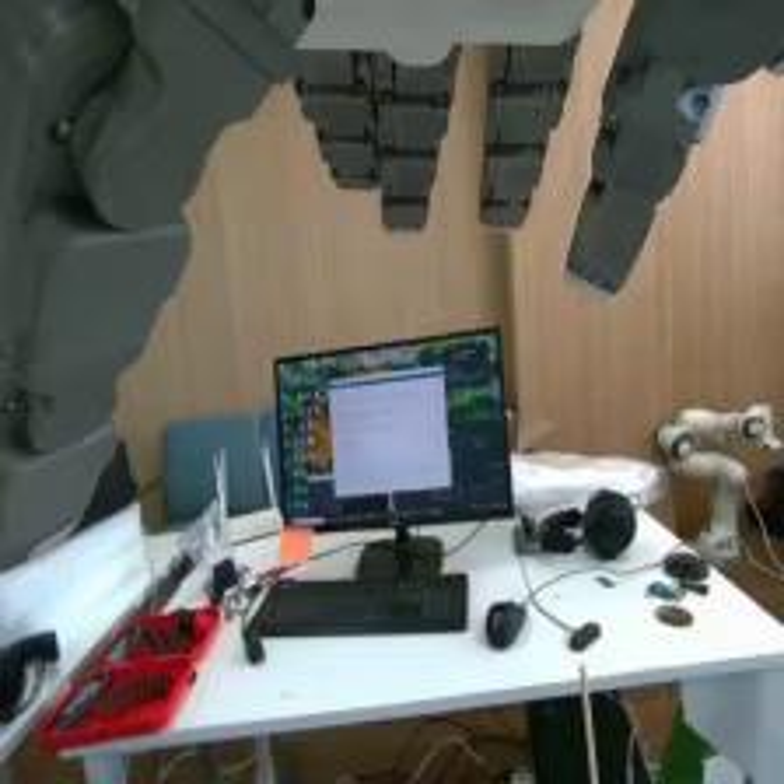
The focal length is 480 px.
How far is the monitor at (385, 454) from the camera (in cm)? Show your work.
Actual span ≈ 52.5 cm
Edge pixels: (282, 461), (506, 446)
Apparent span = √((506 − 282)² + (461 − 446)²) = 225 px
Distance = focal length × actual span / apparent span = 480 × 52.5 / 225 = 112.0 cm
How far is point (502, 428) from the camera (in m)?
1.069
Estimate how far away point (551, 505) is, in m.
1.144
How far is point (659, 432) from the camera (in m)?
2.508
